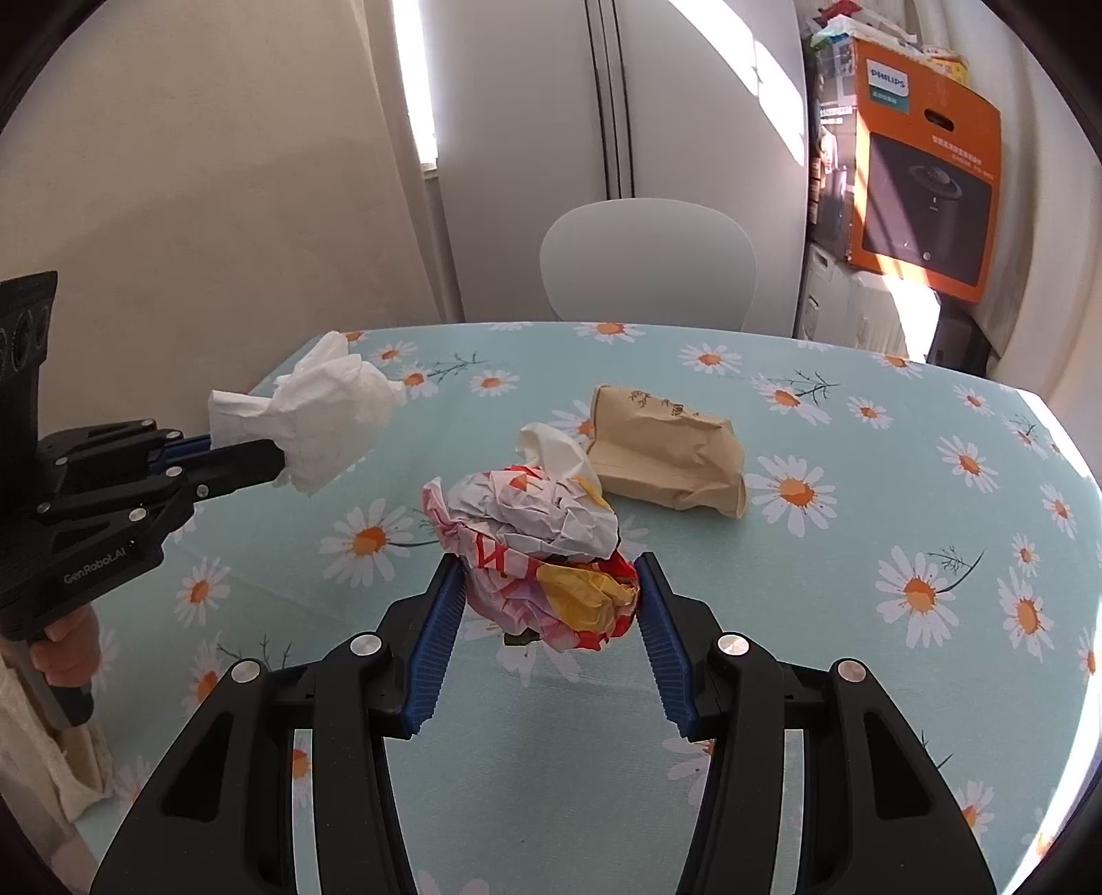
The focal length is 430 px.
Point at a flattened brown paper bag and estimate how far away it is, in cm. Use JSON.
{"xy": [664, 451], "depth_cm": 20.0}
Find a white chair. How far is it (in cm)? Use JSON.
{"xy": [644, 261], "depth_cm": 68.3}
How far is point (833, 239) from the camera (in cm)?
68.5
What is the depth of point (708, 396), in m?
0.290
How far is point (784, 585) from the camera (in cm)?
17.2
